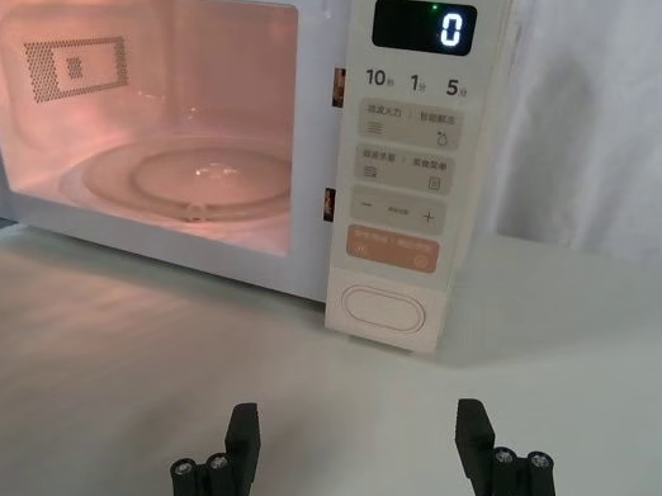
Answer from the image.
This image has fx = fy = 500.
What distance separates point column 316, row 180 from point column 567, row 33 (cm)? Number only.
39.4
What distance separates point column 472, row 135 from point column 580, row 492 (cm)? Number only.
20.8
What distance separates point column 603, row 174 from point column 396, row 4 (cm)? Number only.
42.7
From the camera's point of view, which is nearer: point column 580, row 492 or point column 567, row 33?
point column 580, row 492
